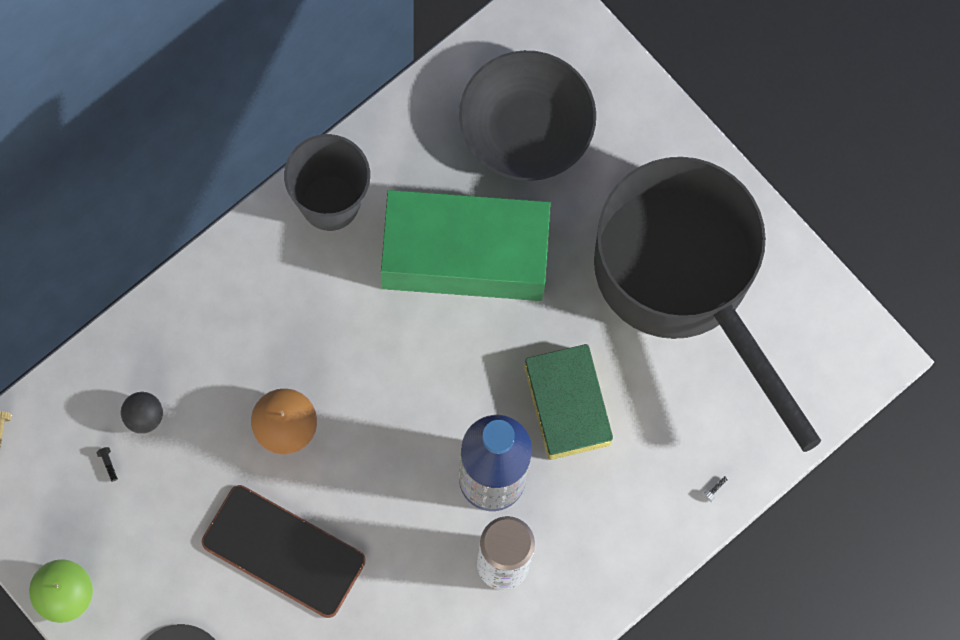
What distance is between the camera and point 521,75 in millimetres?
2793

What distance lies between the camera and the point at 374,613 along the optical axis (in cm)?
266.2

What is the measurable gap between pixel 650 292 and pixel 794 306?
151mm

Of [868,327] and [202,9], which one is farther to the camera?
[202,9]

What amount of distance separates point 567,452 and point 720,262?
0.863 feet

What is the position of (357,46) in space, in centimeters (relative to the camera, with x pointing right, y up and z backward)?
(-16.2, 36.2, -350.2)

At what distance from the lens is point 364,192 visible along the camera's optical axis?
267.0 cm

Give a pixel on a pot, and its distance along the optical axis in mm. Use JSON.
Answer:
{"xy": [689, 263], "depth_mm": 2756}

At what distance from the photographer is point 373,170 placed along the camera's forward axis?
277.7 cm

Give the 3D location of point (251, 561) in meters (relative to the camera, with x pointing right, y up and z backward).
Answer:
(-0.230, -0.243, -2.663)

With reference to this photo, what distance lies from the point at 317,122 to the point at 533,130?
91.0 cm

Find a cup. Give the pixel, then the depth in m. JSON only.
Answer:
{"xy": [327, 180], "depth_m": 2.769}

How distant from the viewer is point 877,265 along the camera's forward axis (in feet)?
12.075

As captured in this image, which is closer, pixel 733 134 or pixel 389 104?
pixel 389 104

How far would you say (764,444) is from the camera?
2.715 meters

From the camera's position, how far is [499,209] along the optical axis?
8.853ft

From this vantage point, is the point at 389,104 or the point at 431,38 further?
the point at 431,38

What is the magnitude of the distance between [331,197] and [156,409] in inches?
11.52

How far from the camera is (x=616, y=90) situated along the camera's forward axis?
2806mm
